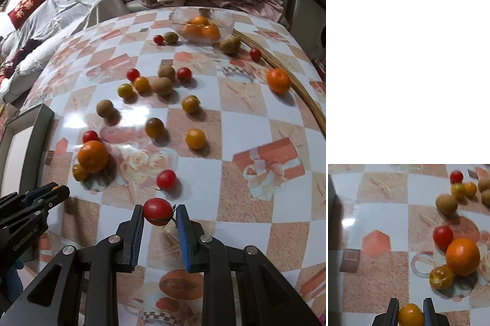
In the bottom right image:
The physical width of the yellow tomato located at 441,277 comes out to 24 mm.
From where the picture was taken, the yellow tomato located at 441,277 is about 135 mm away.
The yellow tomato located at 441,277 and the small yellow-orange tomato located at 410,315 sit about 46 mm from each other.
